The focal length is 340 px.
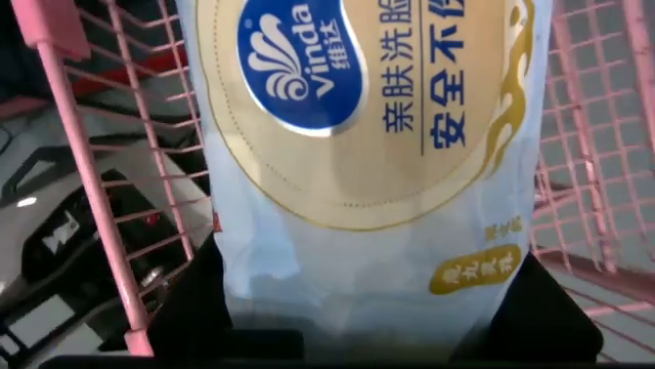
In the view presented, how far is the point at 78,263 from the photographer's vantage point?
30.00 inches

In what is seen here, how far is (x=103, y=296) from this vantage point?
2.545ft

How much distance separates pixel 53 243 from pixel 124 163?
0.918 ft

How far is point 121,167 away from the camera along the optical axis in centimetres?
70.2

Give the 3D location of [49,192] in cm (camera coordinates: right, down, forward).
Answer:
(-58.5, 1.4, 70.9)

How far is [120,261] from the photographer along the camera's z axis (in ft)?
0.58

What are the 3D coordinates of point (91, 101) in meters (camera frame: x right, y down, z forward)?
(-0.604, -0.216, 0.862)

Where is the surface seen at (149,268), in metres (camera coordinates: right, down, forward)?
(-0.400, 0.190, 0.765)

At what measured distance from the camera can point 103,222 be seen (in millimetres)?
174

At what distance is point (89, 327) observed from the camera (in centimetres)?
83.4

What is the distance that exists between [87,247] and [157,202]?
0.21 meters

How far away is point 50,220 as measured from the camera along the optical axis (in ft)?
2.45

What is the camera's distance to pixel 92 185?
0.17 m

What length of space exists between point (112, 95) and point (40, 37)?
2.687 feet

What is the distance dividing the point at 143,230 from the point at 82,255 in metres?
0.16

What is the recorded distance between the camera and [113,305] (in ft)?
2.57
